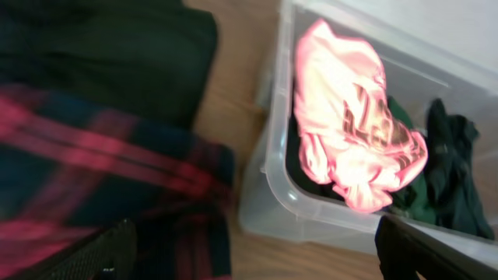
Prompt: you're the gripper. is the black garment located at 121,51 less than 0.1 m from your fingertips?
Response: No.

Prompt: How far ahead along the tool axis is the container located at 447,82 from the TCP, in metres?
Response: Something like 0.309 m.

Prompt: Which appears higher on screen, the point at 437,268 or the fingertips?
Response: In the photo, the fingertips appear higher than the point at 437,268.

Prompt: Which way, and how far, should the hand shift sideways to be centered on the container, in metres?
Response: It comes to 0.298 m to the right.

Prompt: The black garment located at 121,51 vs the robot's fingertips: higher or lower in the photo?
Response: The black garment located at 121,51 is higher in the photo.

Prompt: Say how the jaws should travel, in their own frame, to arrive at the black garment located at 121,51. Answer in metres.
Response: Move the gripper 0.139 m to the left, 0.039 m up and 0.214 m forward.

